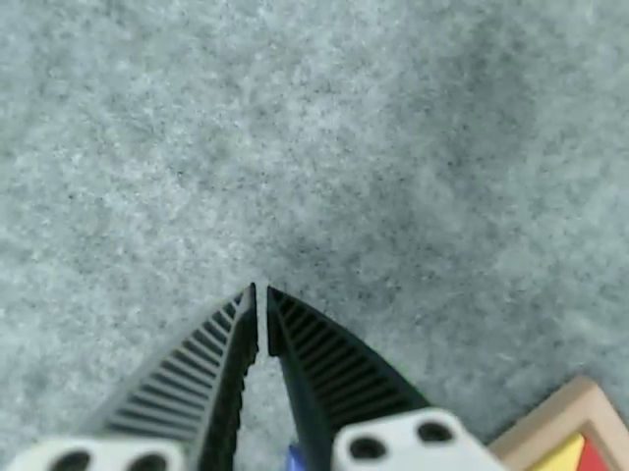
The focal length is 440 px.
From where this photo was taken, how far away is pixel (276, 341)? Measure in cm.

Roughly 11.6 cm

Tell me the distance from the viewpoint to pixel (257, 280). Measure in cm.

Roughly 14.3 cm

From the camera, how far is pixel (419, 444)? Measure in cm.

Roughly 7.1 cm

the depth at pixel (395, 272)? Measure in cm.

Roughly 14.9 cm

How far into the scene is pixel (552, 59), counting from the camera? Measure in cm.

Roughly 14.5 cm

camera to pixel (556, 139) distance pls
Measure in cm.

Roughly 14.9 cm

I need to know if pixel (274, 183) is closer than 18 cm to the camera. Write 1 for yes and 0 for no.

1

